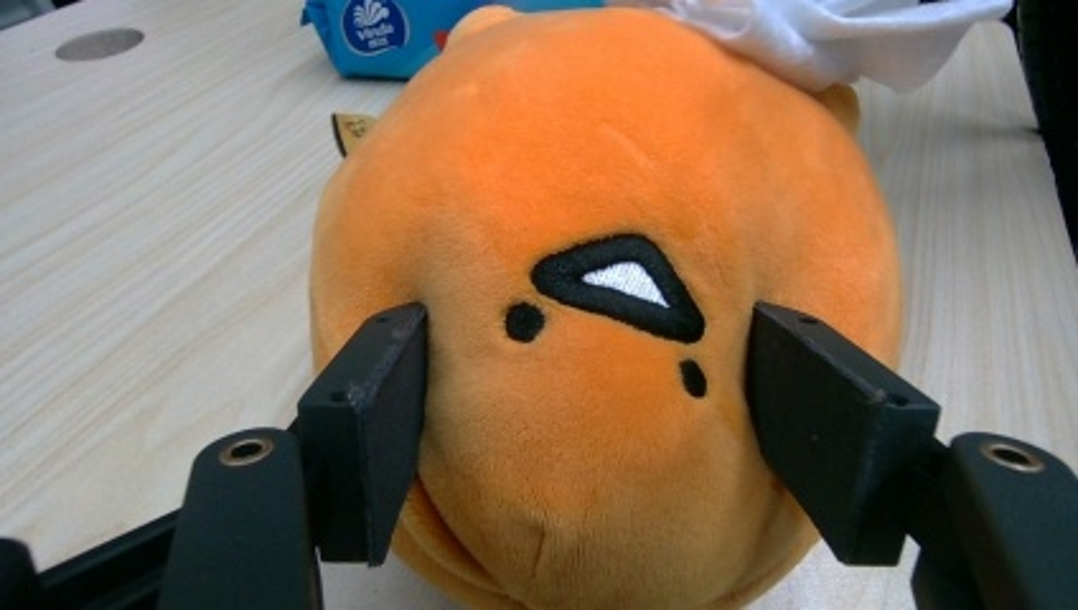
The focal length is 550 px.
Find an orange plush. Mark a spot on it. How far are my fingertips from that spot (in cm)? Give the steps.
Where the fingertips would meet: pixel (586, 341), depth: about 11.4 cm
Orange plush: pixel (596, 189), depth: about 8.3 cm
Ahead = object depth - fingertip depth = 8.3 - 11.4 = -3.1 cm
Right of the fingertips: about -0.1 cm
Down from the fingertips: about -2.5 cm
Straight-line distance = sqrt(ahead^2 + right^2 + down^2) = sqrt((-3.1)^2 + (-0.1)^2 + (-2.5)^2) = 4.0 cm
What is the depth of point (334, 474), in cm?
6.6
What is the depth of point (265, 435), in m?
0.066
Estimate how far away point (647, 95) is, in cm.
8.6
